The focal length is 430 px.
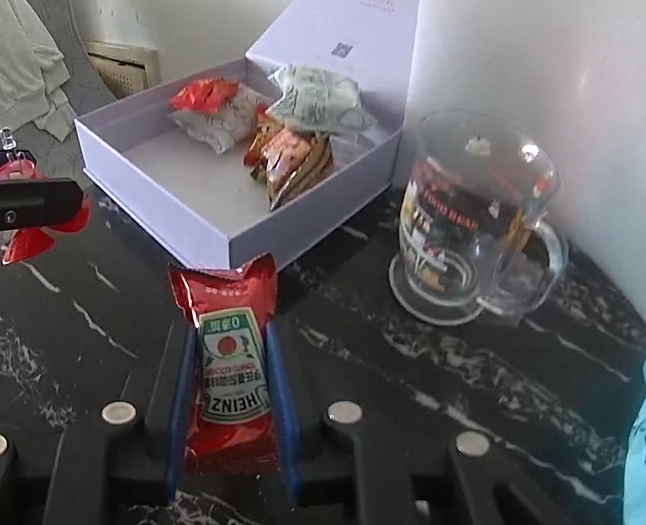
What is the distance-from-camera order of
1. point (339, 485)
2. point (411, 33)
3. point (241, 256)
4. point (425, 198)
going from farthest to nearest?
point (411, 33), point (241, 256), point (425, 198), point (339, 485)

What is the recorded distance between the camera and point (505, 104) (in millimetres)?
320

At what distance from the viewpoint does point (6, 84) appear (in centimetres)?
64.3

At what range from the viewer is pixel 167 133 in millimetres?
416

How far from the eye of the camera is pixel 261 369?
0.382 feet

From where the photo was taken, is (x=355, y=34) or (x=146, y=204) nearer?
(x=146, y=204)

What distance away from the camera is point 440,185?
22.0 centimetres

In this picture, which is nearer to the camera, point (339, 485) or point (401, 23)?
point (339, 485)

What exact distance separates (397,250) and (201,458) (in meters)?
0.256

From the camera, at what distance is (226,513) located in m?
0.190

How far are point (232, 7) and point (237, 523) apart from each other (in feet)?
2.683

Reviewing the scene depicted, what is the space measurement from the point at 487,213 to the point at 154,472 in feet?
0.643

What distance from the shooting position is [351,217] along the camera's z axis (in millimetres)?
357

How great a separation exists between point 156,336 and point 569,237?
37.2 centimetres

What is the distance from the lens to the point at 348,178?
0.316 m

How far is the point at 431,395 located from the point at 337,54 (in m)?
0.341

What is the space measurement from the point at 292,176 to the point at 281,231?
59 millimetres

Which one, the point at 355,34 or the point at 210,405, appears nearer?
the point at 210,405

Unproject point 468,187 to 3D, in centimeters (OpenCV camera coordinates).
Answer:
(7.5, -3.6, 20.7)

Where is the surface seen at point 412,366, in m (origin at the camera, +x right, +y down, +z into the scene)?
(0.059, 0.066, 0.266)

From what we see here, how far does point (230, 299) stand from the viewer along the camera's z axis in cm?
13.0

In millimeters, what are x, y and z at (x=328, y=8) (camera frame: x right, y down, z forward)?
(20, -293, 437)

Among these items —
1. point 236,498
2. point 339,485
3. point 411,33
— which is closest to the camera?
point 339,485
